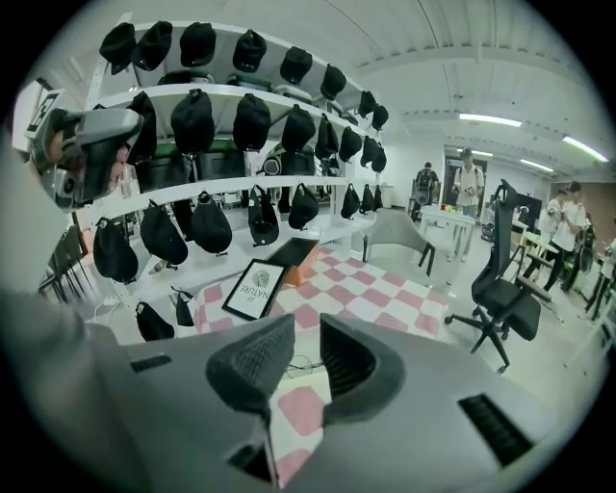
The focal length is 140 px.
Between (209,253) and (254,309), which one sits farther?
(209,253)

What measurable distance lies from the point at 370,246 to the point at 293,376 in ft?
3.23

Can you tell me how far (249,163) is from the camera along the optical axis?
742 millimetres

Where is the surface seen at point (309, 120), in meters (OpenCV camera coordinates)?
(0.010, -0.570, 0.551)

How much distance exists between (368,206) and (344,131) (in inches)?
24.43

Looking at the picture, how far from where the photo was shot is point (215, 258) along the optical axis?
68.0cm

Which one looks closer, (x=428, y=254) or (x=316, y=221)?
(x=428, y=254)

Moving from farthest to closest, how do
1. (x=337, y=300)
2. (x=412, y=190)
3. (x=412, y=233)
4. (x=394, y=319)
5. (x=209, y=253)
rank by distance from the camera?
(x=412, y=190), (x=412, y=233), (x=209, y=253), (x=337, y=300), (x=394, y=319)

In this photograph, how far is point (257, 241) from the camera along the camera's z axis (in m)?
0.64

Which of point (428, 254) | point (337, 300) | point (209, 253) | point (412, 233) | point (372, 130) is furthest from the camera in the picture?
point (372, 130)

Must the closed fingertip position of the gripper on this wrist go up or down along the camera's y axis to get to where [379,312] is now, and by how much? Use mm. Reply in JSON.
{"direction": "down", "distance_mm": 140}

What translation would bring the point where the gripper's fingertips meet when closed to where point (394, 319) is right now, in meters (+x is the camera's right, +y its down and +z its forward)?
(0.242, 0.151, 0.227)

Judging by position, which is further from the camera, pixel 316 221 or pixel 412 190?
pixel 412 190

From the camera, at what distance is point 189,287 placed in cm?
48.0

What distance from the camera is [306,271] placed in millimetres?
537

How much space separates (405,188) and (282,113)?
4.44m

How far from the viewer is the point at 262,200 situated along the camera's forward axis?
0.62m

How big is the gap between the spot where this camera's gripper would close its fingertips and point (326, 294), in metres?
0.37

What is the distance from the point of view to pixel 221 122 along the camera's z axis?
649 mm

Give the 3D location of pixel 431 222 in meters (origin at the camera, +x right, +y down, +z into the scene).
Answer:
(3.456, -0.591, 3.283)

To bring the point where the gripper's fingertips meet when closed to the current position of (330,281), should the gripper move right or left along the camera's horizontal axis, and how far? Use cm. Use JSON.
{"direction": "right", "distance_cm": 9.1}

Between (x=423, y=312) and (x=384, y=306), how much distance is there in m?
0.12

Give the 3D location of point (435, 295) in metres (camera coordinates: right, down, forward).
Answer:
(0.432, 0.172, 0.380)

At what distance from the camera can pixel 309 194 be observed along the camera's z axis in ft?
2.40

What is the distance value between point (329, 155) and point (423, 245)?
2.965 ft

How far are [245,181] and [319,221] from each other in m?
0.93

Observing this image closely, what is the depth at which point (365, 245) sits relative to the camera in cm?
102.9
